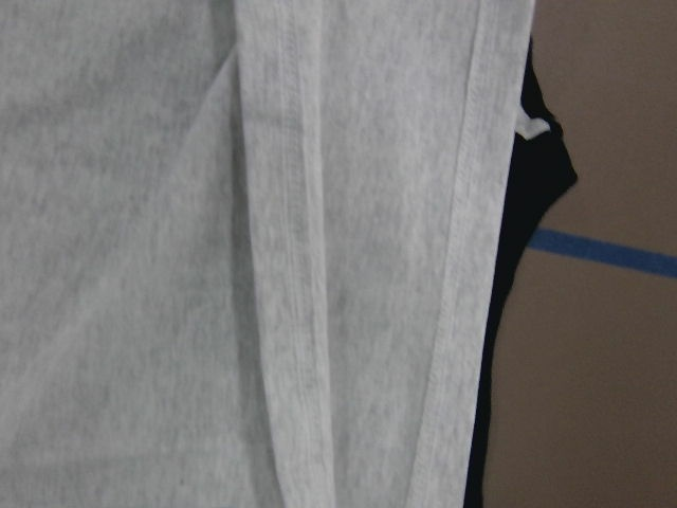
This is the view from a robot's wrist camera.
Compute the depth of point (424, 285) in camera coordinates. Reply in plain English.
=> Approximately 20.2cm.
Please report the distance between the lens and point (446, 56). Reply in plain English.
=> Close to 20.5cm.
How far is point (645, 474) from me, looking through this camera? Reply in plain English.
=> Point (645, 474) sits about 22.2cm away.
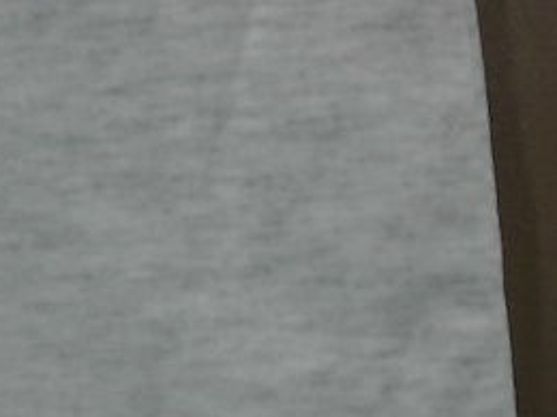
Compute the depth of point (73, 232) in camera coordinates. Reply in plain English.
=> Approximately 15.9cm.
Please report the distance between the lens and point (168, 236). Reply in plain English.
=> Close to 15.7cm.
How far is point (125, 174) from me, looking through this camera? Reply in plain English.
=> Point (125, 174) sits about 15.9cm away.
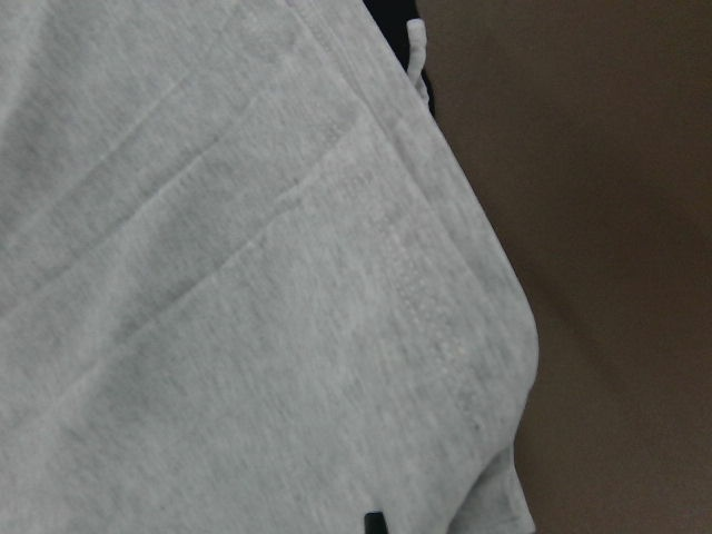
Compute the depth of point (544, 263) in camera coordinates. Reply in plain English.
=> Approximately 21.8cm.
Please report the distance between the lens and point (630, 170). Reply in plain English.
=> Close to 21.2cm.
How far is point (117, 323) from me, looking through this camera? Reply in plain English.
=> Point (117, 323) sits about 21.9cm away.
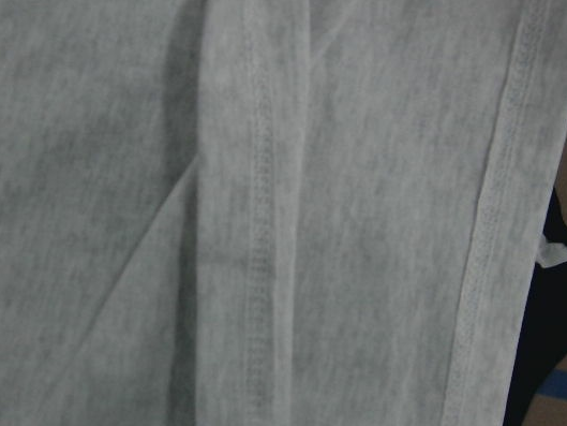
Compute the depth of point (0, 2) in camera coordinates. Reply in plain English.
=> Approximately 14.2cm.
Please report the distance between the lens and point (398, 32). Reply in plain English.
=> Close to 16.7cm.
How far is point (56, 231) from me, looking through this camera? Reply in plain English.
=> Point (56, 231) sits about 14.3cm away.
